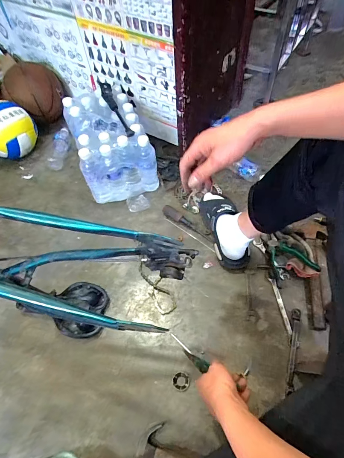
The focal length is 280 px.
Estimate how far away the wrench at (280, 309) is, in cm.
76.1
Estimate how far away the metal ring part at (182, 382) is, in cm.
68.2
